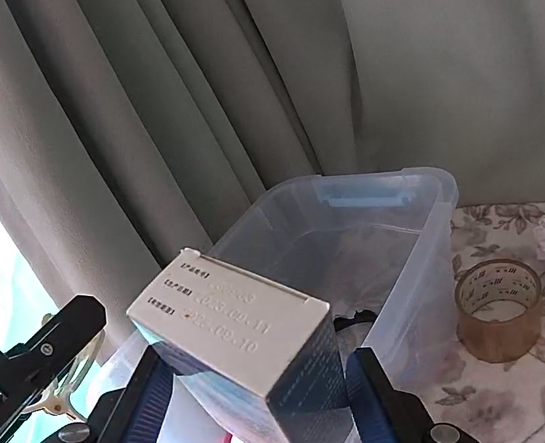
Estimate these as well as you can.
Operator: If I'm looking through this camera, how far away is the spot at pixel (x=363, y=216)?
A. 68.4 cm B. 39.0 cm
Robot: B. 39.0 cm
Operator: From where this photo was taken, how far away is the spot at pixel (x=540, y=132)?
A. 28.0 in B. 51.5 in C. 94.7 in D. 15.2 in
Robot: D. 15.2 in
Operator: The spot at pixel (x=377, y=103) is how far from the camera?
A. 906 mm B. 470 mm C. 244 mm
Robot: B. 470 mm
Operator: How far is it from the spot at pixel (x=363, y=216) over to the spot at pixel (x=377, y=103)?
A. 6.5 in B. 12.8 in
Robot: A. 6.5 in
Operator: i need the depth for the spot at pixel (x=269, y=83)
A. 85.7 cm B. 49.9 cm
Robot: B. 49.9 cm
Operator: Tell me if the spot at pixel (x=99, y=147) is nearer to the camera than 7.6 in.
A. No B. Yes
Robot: A. No
